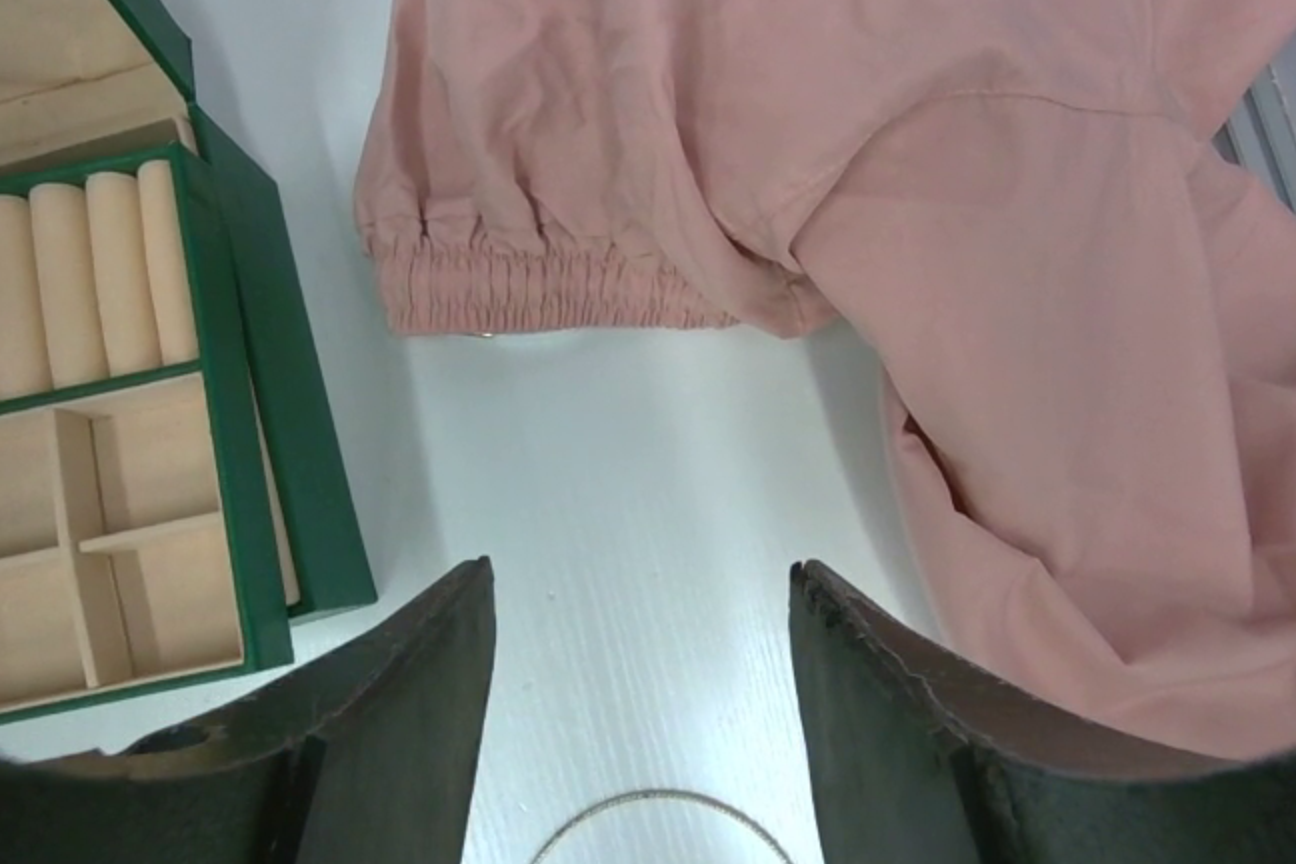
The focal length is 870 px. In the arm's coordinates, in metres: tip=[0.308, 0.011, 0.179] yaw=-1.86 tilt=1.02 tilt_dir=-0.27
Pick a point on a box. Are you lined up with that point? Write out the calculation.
Box: at (83, 527)
Where the gripper would land if it went straight down: (658, 584)
Error right in the picture ≈ -0.167 m
Error up in the picture ≈ 0.015 m
Picture right, in the arm's axes = (cos(yaw), sin(yaw)) = (cos(-1.86), sin(-1.86)) = (-0.285, -0.958)
Picture up, in the arm's axes = (-sin(yaw), cos(yaw)) = (0.958, -0.285)
Move = error right · picture right + error up · picture up = -0.167 · (-0.285, -0.958) + 0.015 · (0.958, -0.285) = (0.062, 0.156) m
Goal = tip + move = (0.308, 0.011) + (0.062, 0.156) = (0.370, 0.167) m
Length of the move = √(0.062² + 0.156²) = 0.168 m
Lined up (within 0.02 m)? 0.168 ≥ 0.02, so no
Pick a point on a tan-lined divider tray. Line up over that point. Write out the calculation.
Tan-lined divider tray: at (19, 577)
Where the gripper would land if it went straight down: (658, 584)
Error right in the picture ≈ -0.187 m
Error up in the picture ≈ 0.000 m
Picture right, in the arm's axes = (cos(yaw), sin(yaw)) = (cos(-1.86), sin(-1.86)) = (-0.285, -0.958)
Picture up, in the arm's axes = (-sin(yaw), cos(yaw)) = (0.958, -0.285)
Move = error right · picture right + error up · picture up = -0.187 · (-0.285, -0.958) + 0.000 · (0.958, -0.285) = (0.053, 0.179) m
Goal = tip + move = (0.308, 0.011) + (0.053, 0.179) = (0.361, 0.190) m
Length of the move = √(0.053² + 0.179²) = 0.187 m
Lined up already (within 0.02 m)? 0.187 ≥ 0.02, so no
